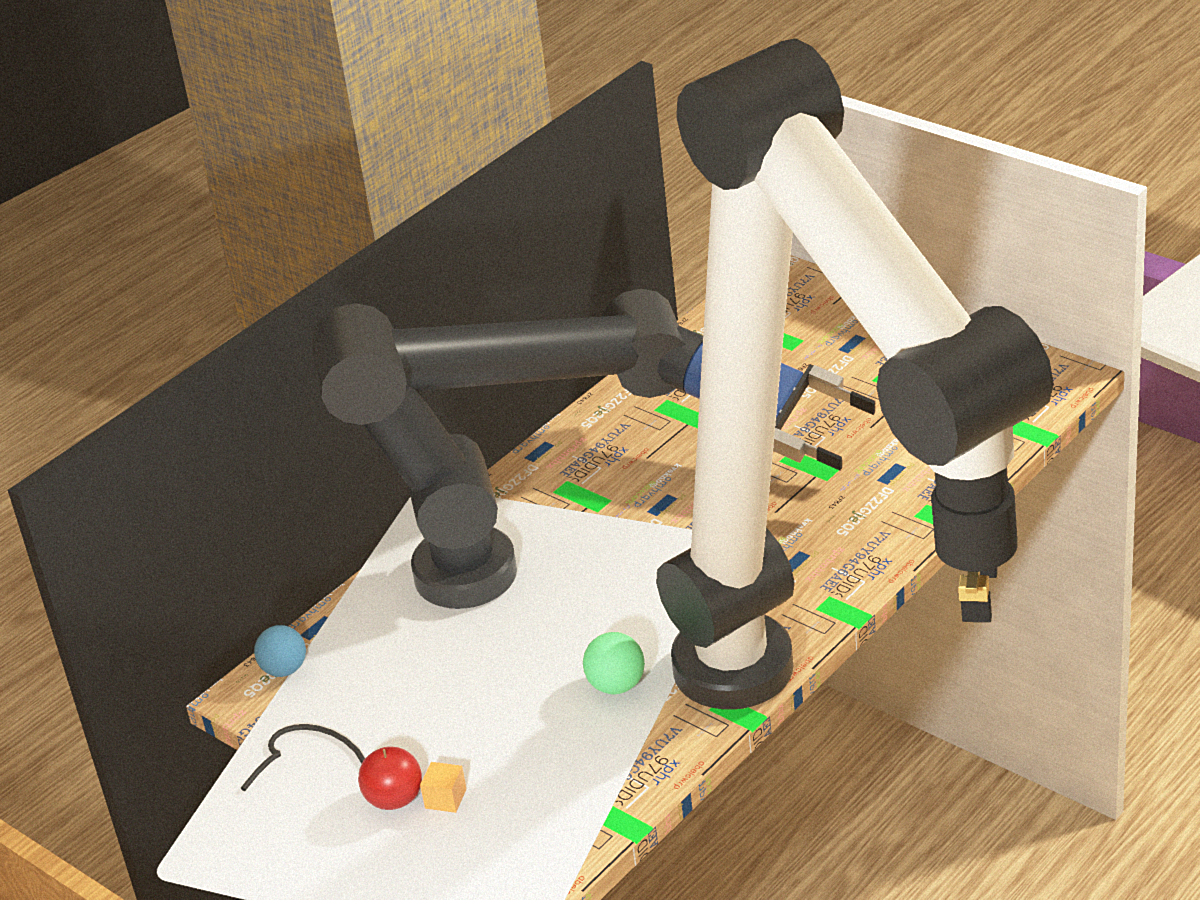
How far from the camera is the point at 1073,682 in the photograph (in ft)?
11.088

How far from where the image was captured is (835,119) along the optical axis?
2.121m

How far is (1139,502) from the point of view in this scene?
402.6cm

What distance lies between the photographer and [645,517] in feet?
9.452

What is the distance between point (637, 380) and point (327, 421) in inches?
16.17

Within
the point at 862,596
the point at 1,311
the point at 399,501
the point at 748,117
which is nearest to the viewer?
the point at 748,117

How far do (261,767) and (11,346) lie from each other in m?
2.341

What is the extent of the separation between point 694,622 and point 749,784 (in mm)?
1101

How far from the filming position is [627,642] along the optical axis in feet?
8.583

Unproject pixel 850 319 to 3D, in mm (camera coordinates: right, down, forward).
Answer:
(322, -168, 3161)

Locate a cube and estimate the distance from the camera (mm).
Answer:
(443, 787), 2510 mm

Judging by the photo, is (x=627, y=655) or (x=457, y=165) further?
(x=457, y=165)

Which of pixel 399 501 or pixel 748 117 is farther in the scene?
pixel 399 501

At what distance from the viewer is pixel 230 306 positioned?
4.777 m

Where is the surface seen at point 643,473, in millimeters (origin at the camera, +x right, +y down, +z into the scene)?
(52, 28, 2948)

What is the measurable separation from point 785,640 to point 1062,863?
979mm

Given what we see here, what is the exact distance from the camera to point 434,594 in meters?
2.777

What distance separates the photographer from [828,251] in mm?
2066
